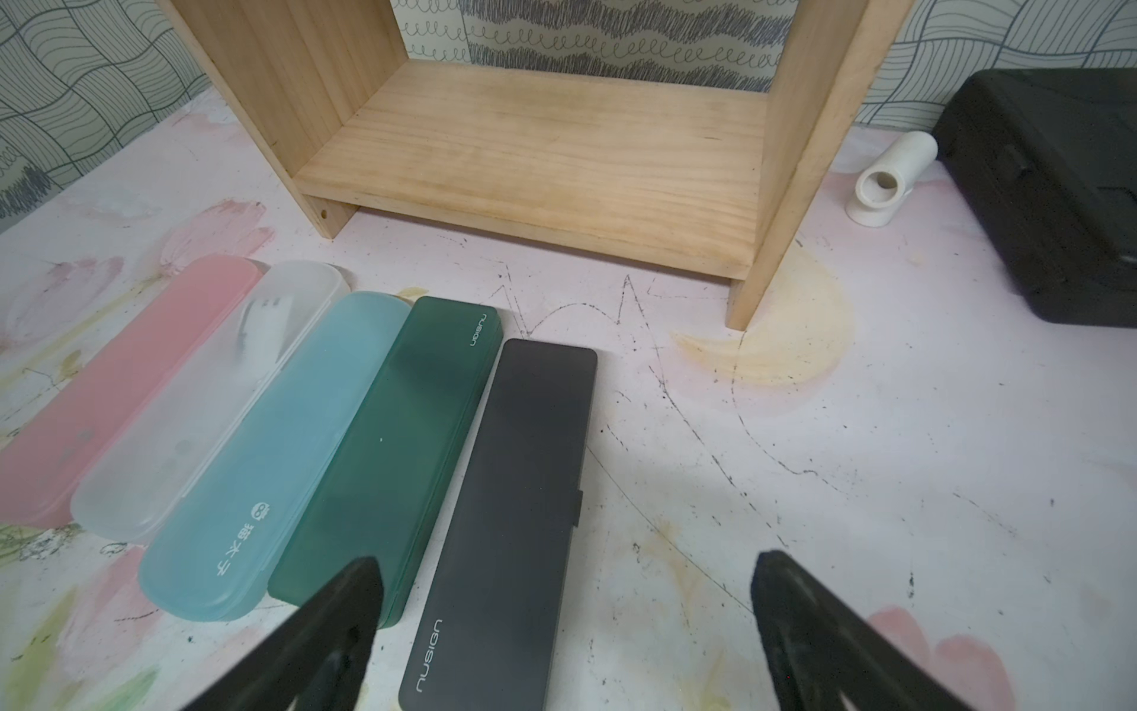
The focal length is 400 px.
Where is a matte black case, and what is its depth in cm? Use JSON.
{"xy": [517, 481], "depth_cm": 23.5}
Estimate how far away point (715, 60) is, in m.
0.467
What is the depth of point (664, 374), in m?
0.293
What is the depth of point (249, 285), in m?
0.344
